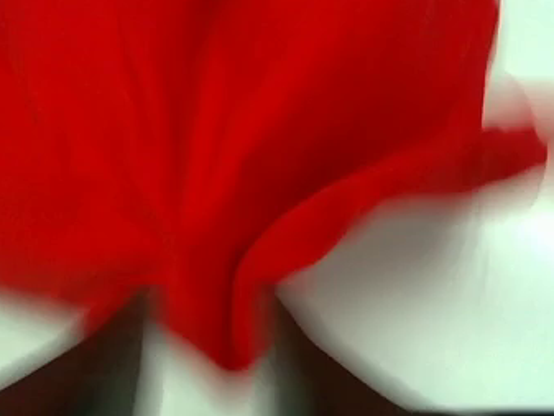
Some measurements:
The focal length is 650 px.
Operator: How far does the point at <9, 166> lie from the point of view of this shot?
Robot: about 27.5 cm
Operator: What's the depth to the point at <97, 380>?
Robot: about 8.7 cm
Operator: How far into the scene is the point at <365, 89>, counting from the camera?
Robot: about 23.7 cm
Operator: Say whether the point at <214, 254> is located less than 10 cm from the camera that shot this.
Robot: nope
